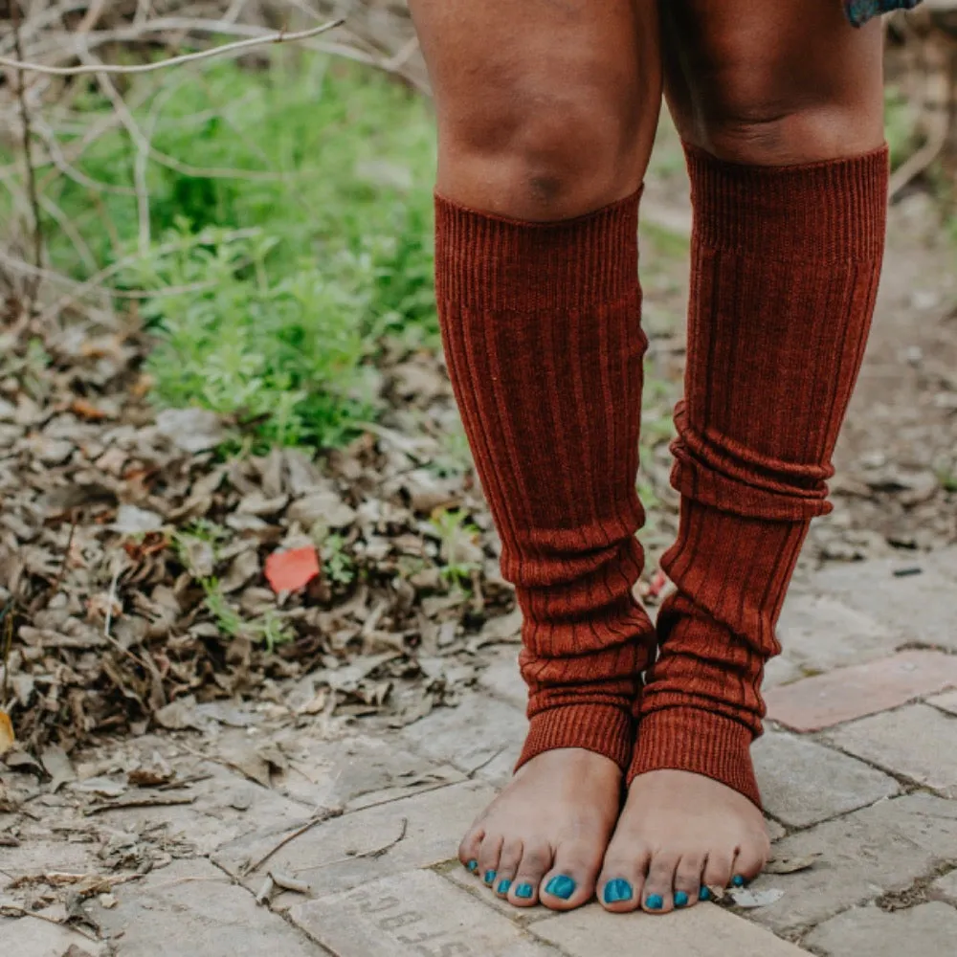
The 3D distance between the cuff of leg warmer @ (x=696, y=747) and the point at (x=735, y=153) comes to 0.39 m.
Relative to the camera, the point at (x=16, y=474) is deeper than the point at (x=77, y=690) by 0.31 m.
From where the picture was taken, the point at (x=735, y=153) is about 1.34 m away.
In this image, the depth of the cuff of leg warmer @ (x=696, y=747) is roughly 1.39 m.
